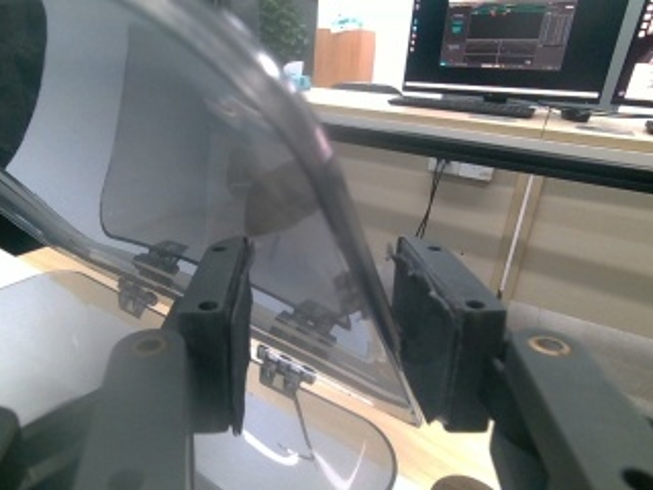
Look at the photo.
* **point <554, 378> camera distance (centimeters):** 6
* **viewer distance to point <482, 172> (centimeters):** 124
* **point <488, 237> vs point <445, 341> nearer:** point <445, 341>
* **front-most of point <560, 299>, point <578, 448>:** point <578, 448>
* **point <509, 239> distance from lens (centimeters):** 129
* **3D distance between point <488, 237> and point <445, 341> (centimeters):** 131
